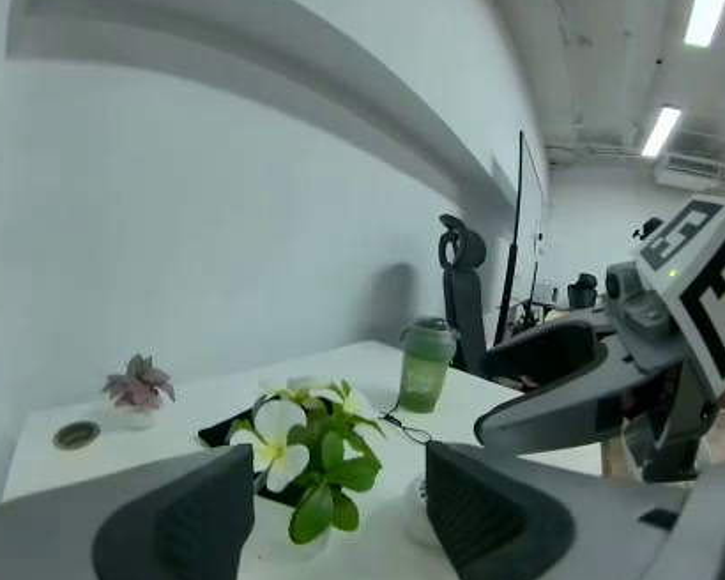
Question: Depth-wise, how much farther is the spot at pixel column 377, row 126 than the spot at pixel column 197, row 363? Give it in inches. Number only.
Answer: 13

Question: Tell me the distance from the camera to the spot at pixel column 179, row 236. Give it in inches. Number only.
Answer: 17

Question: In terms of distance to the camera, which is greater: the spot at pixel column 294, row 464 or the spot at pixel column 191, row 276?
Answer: spot at pixel column 191, row 276

